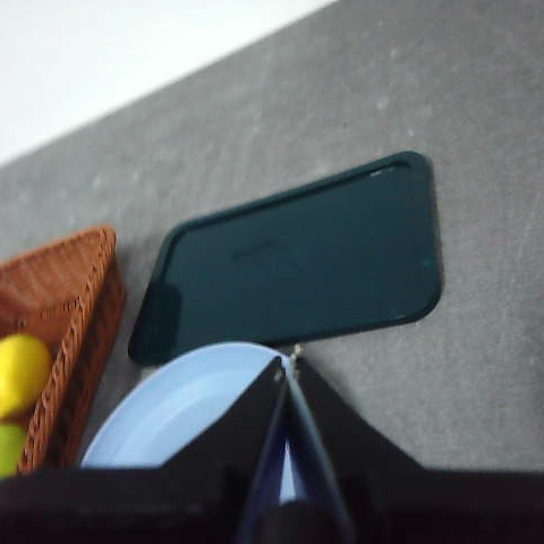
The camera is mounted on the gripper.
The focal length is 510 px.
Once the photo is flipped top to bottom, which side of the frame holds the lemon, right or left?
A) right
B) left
B)
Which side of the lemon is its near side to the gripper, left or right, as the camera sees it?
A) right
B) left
A)
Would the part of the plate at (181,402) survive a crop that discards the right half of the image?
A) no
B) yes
B)
